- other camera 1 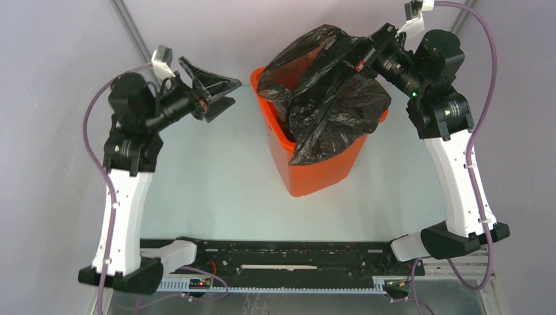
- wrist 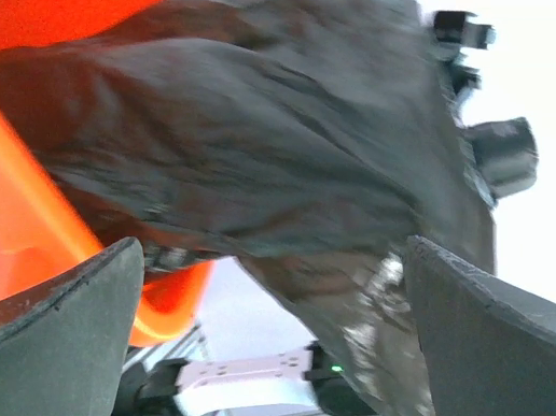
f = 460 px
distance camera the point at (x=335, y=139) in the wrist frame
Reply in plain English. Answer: Close to 9.1 in.
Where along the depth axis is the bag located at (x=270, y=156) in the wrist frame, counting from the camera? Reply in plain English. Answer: It's 9.5 in away.
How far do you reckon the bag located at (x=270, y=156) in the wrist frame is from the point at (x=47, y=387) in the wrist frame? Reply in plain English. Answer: Somewhere around 6.7 in.
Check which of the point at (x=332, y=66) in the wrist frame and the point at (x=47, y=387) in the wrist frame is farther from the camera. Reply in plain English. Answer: My answer is the point at (x=332, y=66) in the wrist frame.
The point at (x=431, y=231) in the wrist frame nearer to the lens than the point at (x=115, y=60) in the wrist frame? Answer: Yes
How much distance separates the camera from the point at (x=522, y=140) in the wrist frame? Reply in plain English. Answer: Looks like 16.3 in.
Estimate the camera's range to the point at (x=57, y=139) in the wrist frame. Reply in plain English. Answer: Its depth is about 10.8 in.
